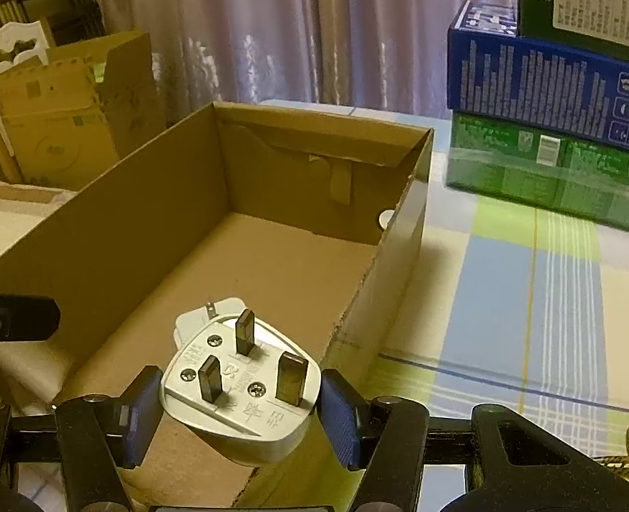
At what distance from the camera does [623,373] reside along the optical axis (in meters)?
0.323

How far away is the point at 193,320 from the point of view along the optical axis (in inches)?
13.43

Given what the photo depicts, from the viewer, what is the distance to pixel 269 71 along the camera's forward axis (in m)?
1.605

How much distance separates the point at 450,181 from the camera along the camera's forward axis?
52.9 centimetres

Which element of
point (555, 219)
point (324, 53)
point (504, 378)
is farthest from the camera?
point (324, 53)

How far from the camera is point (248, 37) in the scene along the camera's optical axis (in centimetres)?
153.3

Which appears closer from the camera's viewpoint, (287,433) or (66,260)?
(287,433)

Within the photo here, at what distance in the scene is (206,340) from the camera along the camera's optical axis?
5.54 inches

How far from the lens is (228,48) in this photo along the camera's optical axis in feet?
5.212

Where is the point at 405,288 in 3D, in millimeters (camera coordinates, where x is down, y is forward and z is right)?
(27, 392, 78)

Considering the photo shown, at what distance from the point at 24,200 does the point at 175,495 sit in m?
1.139

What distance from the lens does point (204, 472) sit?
0.916 feet

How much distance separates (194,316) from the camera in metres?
0.344

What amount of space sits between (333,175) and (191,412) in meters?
0.323

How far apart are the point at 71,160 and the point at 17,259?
1.005m

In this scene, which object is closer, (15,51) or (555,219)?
(555,219)

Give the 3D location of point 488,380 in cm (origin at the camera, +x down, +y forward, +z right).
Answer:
(9.2, 33.2, 13.5)

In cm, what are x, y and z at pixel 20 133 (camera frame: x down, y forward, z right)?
(-35.9, 110.8, -81.6)

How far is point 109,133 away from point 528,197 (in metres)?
0.959

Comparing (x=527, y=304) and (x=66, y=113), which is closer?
(x=527, y=304)

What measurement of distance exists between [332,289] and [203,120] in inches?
7.79

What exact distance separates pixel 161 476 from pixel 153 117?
1.141 meters

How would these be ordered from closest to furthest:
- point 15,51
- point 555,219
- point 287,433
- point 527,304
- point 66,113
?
point 287,433 < point 527,304 < point 555,219 < point 66,113 < point 15,51
